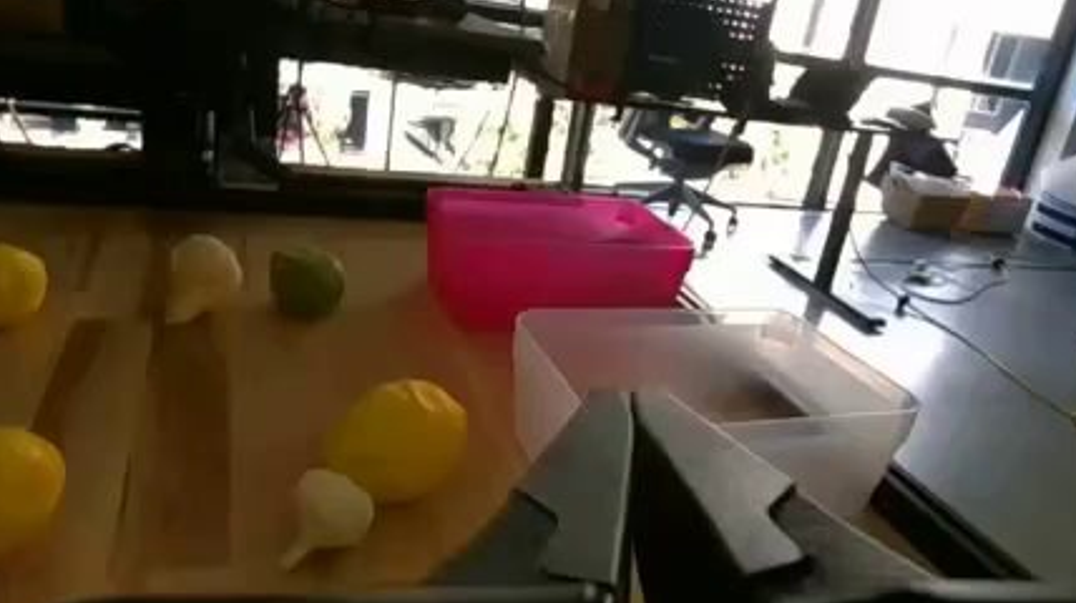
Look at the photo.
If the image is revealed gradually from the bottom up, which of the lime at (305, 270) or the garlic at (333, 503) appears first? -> the garlic
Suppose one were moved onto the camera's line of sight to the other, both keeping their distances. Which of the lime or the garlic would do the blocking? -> the garlic
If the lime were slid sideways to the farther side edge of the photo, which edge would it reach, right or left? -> right
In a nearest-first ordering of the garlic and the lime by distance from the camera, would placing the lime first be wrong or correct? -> wrong
